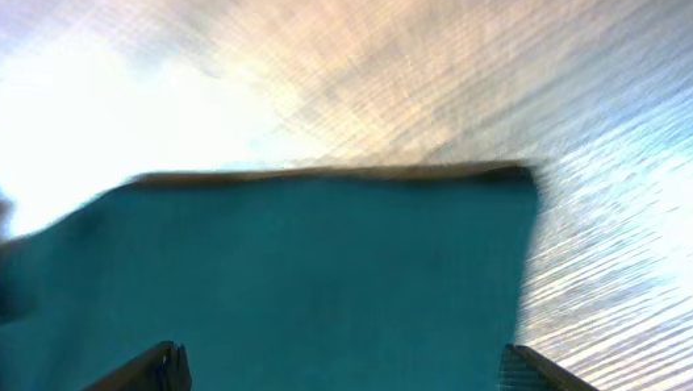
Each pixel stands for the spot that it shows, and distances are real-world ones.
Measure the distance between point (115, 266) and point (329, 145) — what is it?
0.420 ft

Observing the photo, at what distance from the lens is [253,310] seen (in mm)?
209

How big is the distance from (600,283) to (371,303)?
103 millimetres

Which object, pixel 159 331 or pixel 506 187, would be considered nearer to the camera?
pixel 506 187

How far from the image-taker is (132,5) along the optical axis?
0.18 m

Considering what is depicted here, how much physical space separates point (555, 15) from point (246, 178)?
14.4 cm

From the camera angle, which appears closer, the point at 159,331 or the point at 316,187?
the point at 316,187

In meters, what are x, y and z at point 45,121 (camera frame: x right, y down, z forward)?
(-0.144, -0.035, 0.202)

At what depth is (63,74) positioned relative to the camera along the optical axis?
19.5cm

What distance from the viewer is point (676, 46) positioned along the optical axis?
163 millimetres

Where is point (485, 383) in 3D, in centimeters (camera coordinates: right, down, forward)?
(6.8, 9.2, 20.4)

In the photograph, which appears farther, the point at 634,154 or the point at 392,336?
the point at 392,336

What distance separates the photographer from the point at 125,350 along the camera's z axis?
22.6 centimetres

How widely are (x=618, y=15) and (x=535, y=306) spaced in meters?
0.12

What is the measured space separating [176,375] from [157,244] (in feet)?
0.43

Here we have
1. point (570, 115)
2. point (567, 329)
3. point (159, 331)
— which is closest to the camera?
point (570, 115)

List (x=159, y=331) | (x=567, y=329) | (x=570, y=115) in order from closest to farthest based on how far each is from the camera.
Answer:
(x=570, y=115) < (x=567, y=329) < (x=159, y=331)

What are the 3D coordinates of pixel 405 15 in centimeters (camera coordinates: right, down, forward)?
(2.4, -7.2, 17.2)

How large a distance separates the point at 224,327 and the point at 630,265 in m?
0.19

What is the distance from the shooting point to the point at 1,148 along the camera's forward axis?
0.685 ft

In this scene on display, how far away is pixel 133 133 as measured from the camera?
0.652ft

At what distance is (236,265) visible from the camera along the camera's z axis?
20.5 cm

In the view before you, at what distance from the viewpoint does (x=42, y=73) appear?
0.20 m
